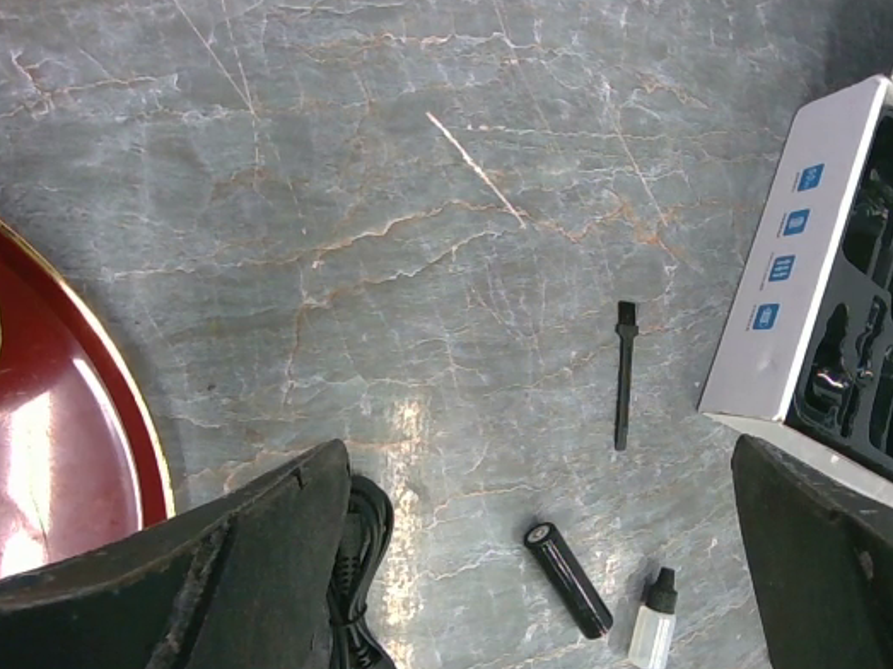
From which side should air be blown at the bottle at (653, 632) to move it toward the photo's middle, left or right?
right

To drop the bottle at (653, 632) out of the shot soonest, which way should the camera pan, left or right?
left

